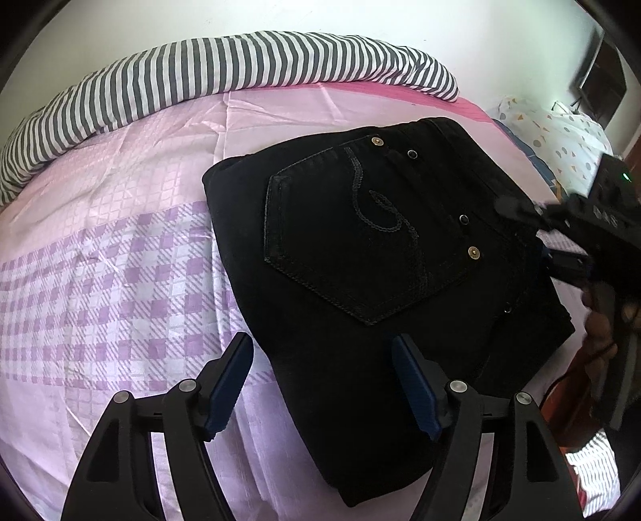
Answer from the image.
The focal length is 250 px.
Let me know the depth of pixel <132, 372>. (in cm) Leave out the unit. 10.7
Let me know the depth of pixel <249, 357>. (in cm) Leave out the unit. 10.3
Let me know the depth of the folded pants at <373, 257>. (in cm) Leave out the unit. 14.1
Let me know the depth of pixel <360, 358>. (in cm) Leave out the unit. 11.6
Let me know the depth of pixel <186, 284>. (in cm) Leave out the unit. 14.1
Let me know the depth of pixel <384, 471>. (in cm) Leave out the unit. 9.0
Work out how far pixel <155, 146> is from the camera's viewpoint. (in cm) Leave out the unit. 20.3
